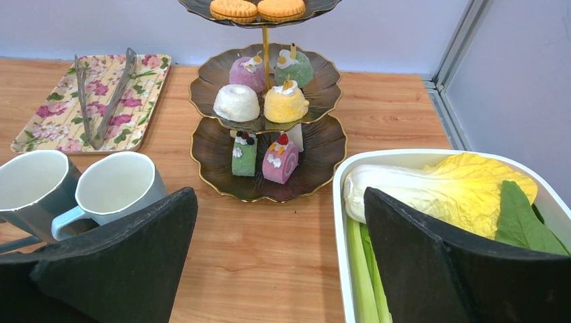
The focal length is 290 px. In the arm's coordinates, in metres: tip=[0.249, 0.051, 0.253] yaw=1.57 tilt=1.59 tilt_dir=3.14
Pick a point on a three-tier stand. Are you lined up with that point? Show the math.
Three-tier stand: at (324, 154)
Where the gripper would land if lowered straight down: (276, 314)
Error right in the image ≈ 0.074 m
Error up in the image ≈ 0.229 m
Image right, in the arm's axes = (cos(yaw), sin(yaw)) = (cos(1.57), sin(1.57)) = (0.001, 1.000)
Image up, in the arm's axes = (-sin(yaw), cos(yaw)) = (-1.000, 0.001)
Move = error right × image right + error up × image up = 0.074 × (0.001, 1.000) + 0.229 × (-1.000, 0.001) = (-0.229, 0.074) m
Target = tip + move = (0.249, 0.051) + (-0.229, 0.074) = (0.020, 0.125) m
Length of the move = √((-0.229)² + 0.074²) = 0.241 m
Lined up (within 0.02 m)? 0.241 ≥ 0.02, so no
